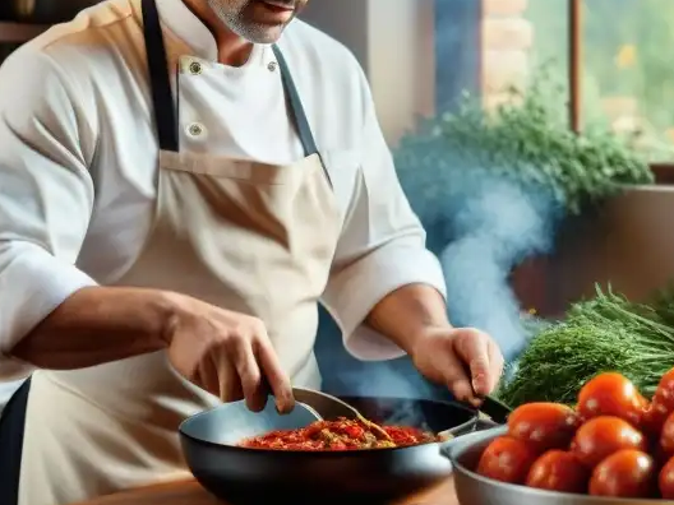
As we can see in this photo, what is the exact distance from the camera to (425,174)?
11.9ft

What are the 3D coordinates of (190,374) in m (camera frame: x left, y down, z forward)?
(0.17, 0.14, 2.04)

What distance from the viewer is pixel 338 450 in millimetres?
1986

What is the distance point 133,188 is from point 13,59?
0.25 meters

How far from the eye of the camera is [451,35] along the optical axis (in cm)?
397

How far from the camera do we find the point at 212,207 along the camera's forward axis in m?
2.52

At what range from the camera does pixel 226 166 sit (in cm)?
252

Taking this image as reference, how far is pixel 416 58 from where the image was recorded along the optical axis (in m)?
3.95

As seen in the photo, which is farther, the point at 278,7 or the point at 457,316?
the point at 457,316

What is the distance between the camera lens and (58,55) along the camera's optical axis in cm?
242

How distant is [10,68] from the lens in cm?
246

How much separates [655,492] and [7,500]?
1.20 meters

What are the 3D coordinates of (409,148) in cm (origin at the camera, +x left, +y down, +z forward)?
(-16, -23, 374)

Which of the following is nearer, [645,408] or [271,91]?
[645,408]

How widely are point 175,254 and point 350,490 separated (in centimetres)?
63

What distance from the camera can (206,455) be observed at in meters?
2.03

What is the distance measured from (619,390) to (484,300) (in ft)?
5.37

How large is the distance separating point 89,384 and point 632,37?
1657 millimetres

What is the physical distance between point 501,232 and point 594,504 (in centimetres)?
185

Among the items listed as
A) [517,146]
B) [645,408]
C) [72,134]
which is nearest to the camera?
[645,408]

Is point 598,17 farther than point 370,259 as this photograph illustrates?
Yes

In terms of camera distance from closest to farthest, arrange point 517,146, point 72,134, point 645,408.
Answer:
1. point 645,408
2. point 72,134
3. point 517,146

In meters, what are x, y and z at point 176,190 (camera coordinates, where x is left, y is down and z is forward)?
(0.23, -0.09, 2.49)
